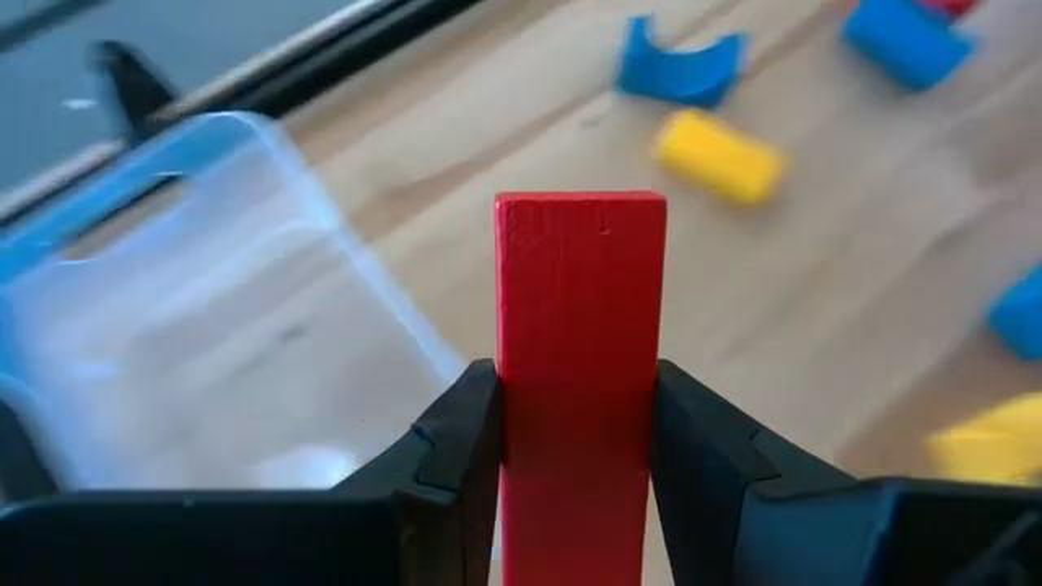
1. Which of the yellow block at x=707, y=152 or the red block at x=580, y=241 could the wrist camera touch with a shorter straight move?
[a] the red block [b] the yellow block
a
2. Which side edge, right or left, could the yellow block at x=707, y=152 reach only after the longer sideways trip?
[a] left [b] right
a
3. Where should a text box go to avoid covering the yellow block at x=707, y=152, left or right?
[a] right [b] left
b
